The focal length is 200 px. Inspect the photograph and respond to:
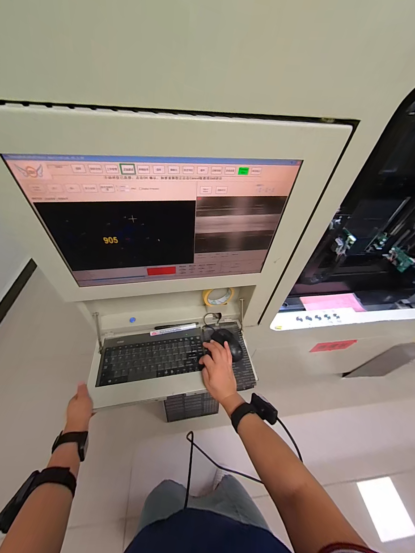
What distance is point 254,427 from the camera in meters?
0.409

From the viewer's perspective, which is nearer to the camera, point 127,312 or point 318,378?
point 127,312

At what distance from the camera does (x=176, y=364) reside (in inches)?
22.42

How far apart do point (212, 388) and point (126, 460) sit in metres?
0.897

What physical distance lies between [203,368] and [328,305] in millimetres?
815

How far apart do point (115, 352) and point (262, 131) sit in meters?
0.607

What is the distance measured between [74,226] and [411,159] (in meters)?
1.355

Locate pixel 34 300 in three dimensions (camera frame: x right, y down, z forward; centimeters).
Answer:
(-114.2, 15.6, 135.7)

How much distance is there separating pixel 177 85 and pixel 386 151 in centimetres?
61.5

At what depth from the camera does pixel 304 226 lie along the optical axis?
1.361ft

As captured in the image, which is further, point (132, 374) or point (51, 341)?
point (51, 341)

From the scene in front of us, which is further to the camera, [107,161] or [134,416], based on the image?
[134,416]

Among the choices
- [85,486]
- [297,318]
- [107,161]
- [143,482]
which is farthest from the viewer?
[143,482]

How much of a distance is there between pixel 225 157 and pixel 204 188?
0.053 meters

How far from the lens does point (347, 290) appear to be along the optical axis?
41.36 inches

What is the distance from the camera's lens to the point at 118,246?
0.379m

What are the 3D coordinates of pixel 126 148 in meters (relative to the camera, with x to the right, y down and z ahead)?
(-0.109, -0.172, 0.276)

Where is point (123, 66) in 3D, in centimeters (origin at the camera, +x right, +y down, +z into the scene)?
(-19.8, -49.8, 48.6)

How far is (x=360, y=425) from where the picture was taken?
4.327 feet

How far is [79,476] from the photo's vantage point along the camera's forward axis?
896 millimetres

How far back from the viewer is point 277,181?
33.8cm

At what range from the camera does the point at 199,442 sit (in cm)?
111.8

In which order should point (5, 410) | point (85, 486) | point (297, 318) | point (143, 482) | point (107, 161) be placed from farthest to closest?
point (5, 410) > point (143, 482) > point (85, 486) > point (297, 318) > point (107, 161)
